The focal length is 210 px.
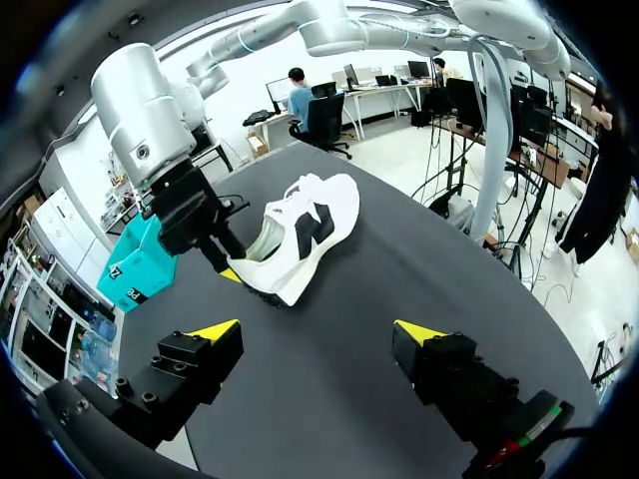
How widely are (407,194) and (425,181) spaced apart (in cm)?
30.2

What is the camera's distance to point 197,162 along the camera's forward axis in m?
2.75

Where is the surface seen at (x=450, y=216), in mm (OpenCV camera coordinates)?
(710, -152, 961)

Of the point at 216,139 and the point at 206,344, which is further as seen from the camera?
the point at 216,139

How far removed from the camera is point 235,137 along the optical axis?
272.5 centimetres

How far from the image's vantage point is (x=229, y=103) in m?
2.37

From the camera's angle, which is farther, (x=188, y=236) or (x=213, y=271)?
(x=213, y=271)

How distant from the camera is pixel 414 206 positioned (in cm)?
46.3

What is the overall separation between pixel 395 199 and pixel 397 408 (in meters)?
0.46

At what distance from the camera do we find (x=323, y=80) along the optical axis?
2709mm

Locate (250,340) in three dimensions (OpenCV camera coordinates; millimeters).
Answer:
(-122, 174, 339)

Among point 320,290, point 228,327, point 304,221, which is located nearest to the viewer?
point 228,327

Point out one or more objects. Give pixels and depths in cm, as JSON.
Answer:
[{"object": "shoe", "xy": [301, 235], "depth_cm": 31.9}]

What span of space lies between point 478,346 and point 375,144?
2980 millimetres

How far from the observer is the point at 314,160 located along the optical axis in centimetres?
81.5

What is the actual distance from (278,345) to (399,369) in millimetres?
198

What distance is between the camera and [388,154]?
2.36 meters

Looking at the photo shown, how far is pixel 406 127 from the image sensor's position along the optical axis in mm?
2987
